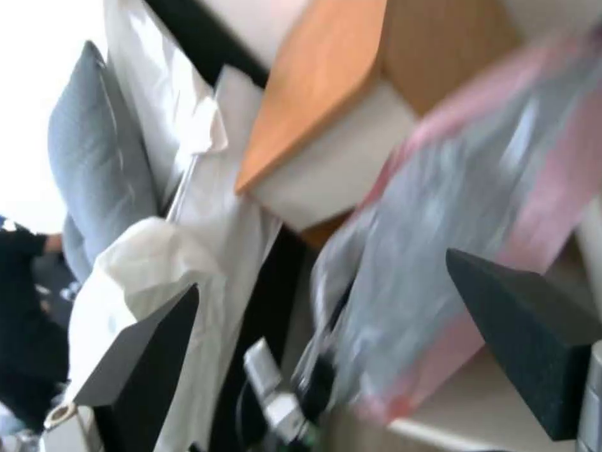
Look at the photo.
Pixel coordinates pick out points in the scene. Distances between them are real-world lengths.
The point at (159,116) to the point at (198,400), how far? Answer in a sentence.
Measured point to point, the point at (159,116) and the point at (198,400) are 48.3 centimetres apart.
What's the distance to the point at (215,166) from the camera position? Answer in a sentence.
By my estimate, the point at (215,166) is 69.4 centimetres from the camera.
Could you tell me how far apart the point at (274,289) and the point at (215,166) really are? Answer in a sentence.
Between the point at (274,289) and the point at (215,166), the distance is 24.9 centimetres.
